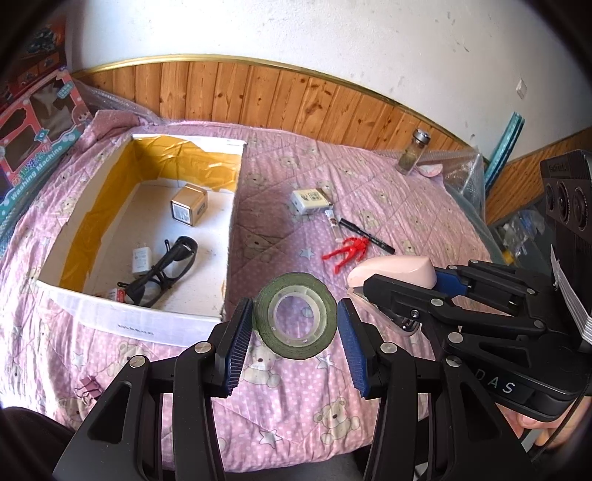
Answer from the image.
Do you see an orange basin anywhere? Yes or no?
no
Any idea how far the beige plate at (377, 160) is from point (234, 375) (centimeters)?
I can't tell, because I don't see any beige plate.
Give the pixel coordinates of a white box.
(155, 322)
Give a pixel on a small carton, and its distance along the optical axis in centimeters.
(189, 209), 33.6 centimetres
